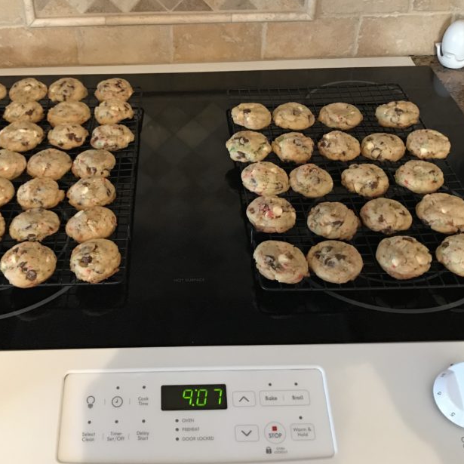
(1) Is the rack wire grid located at column 354, row 200 or the oven control panel located at column 195, row 416 the nearer one?
Solution: oven control panel
(2) Longest side of the oven control panel located at column 195, row 416 — how long? Answer in cm. Leave out the unit.
Solution: 23.8
